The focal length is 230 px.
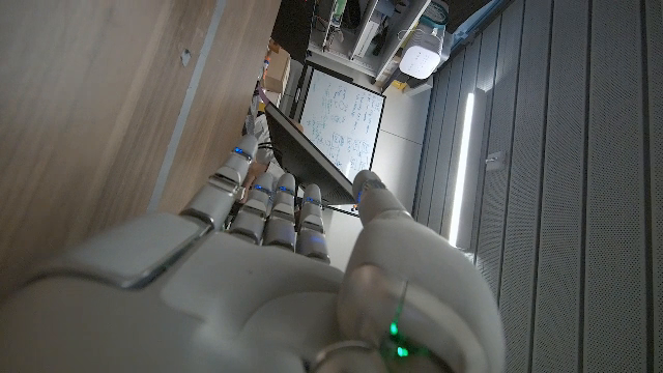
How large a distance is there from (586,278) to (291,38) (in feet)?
5.413

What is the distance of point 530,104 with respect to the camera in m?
1.542

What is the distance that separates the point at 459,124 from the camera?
2.189m

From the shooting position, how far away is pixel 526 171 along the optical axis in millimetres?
1474

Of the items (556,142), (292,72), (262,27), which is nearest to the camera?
(262,27)

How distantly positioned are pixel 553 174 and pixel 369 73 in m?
1.804

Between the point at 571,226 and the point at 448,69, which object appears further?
the point at 448,69

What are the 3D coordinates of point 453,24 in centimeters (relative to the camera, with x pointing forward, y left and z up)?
(214.8, -117.8, 144.8)

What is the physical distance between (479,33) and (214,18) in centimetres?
279.9

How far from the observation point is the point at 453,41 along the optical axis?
7.908 ft

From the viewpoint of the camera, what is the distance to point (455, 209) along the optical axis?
1.835 m

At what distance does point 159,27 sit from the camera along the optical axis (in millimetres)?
183

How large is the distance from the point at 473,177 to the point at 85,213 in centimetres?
216.0

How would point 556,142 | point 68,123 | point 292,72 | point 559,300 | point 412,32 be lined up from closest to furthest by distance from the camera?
point 68,123
point 559,300
point 556,142
point 412,32
point 292,72

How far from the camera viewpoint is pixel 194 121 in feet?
0.920

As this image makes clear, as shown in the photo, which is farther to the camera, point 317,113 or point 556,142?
point 317,113

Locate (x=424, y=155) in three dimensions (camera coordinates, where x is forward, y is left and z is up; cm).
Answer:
(262.9, -111.1, 38.3)

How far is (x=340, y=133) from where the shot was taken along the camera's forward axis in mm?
2236

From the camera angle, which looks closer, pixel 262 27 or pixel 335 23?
pixel 262 27

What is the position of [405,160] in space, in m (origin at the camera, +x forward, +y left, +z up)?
(2.639, -0.902, 0.341)

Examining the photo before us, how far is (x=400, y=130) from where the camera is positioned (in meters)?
2.658

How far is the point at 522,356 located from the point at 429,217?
1206 millimetres

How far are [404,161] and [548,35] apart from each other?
1.399m
